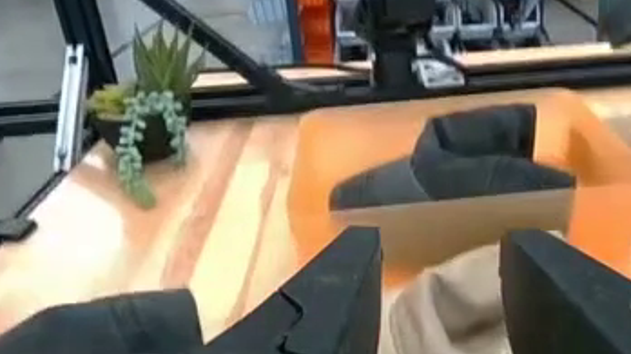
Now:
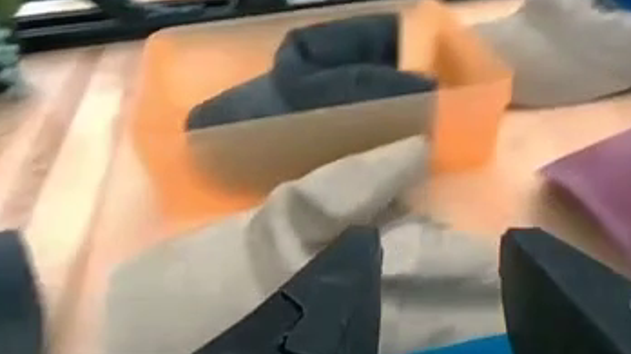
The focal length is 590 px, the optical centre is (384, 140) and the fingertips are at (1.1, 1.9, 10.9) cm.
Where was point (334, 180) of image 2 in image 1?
[473, 269]
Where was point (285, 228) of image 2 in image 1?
[429, 313]
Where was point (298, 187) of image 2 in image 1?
[439, 274]
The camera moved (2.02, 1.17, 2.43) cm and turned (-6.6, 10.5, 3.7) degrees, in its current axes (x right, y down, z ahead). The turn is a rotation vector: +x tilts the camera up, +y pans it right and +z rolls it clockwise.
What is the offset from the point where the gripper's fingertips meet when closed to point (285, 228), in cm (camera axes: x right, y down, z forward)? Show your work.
In image 1: (429, 313)
Lens distortion: small
Corrected for the turn = (429, 313) rotated by (6.6, -10.5, -3.7) degrees = (329, 242)
Shift in x = 329 - 285 = 44 px
Pixels from centre = 329 - 384 = -55 px
Depth = (focal length · move right - pixels from centre · move ahead) / shift = (590 · 2.02 - (-55) · 2.43) / 44 = (1191.8 - (-133.65)) / 44 = 1325.45 / 44 = 30.1 cm
Right of the camera = (x - centre x) · depth / focal length = (285 - 384) · 30.1 / 590 = -5.1 cm
Down from the camera = (y - centre y) · depth / focal length = (228 - 140) · 30.1 / 590 = 4.5 cm
From the fingertips = (right, down, depth) - fingertips = (-5.1, 4.5, 30.1) - (1.1, 1.9, 10.9) = (-6.2, 2.6, 19.2) cm
Between the fingers? no
